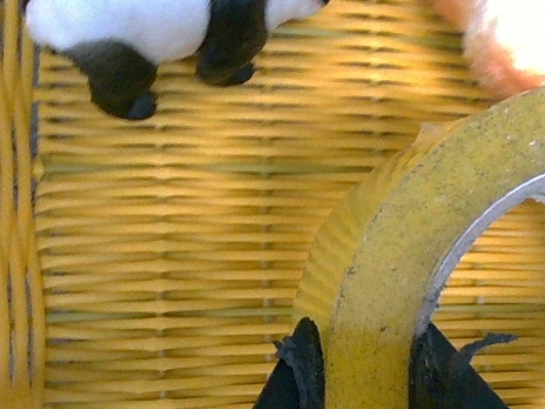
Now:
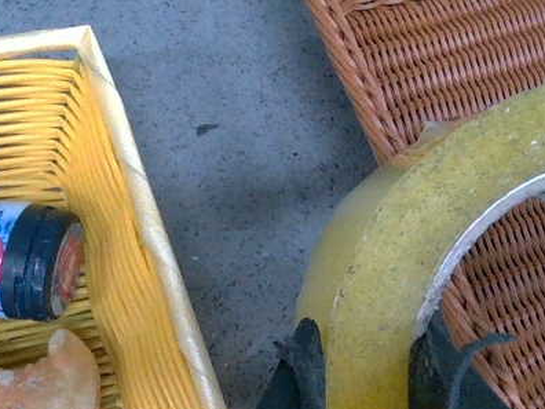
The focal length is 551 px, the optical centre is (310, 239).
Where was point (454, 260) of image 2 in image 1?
moved
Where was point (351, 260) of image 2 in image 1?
moved
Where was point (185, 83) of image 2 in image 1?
out of view
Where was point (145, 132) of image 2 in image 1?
out of view
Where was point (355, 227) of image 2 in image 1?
moved
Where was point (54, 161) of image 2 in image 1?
out of view
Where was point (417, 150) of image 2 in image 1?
moved
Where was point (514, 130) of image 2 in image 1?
moved
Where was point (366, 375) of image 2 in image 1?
moved
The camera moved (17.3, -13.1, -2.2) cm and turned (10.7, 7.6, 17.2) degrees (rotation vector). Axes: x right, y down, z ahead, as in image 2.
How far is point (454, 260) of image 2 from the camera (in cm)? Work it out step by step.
In image 1: it moved, so can't triangulate
Depth by eye ≈ 9.6 cm
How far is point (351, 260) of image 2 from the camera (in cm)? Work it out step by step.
In image 1: it moved, so can't triangulate
Depth by eye ≈ 9.3 cm
